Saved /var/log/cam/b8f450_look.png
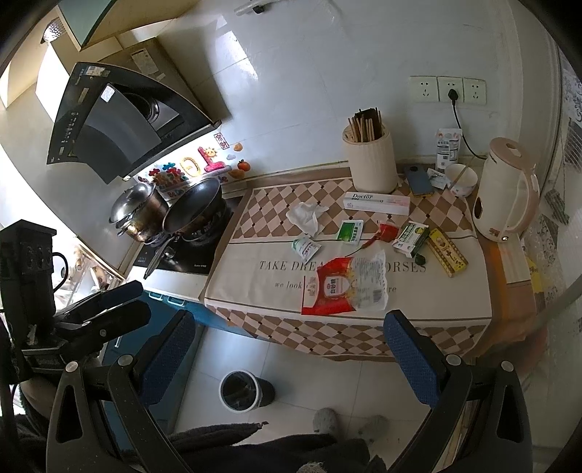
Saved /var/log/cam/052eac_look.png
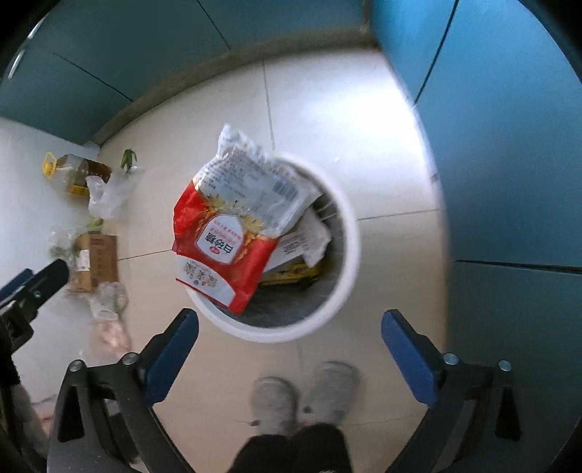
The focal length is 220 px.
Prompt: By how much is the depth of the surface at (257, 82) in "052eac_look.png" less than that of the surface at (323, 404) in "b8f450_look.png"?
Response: 41.5cm

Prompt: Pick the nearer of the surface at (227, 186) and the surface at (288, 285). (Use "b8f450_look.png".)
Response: the surface at (288, 285)

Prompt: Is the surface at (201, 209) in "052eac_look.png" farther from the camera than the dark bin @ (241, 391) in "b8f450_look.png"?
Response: nope

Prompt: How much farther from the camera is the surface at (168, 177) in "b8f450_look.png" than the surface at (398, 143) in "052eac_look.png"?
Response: 61.8cm

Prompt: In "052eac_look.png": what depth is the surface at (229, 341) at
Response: ~51.3cm

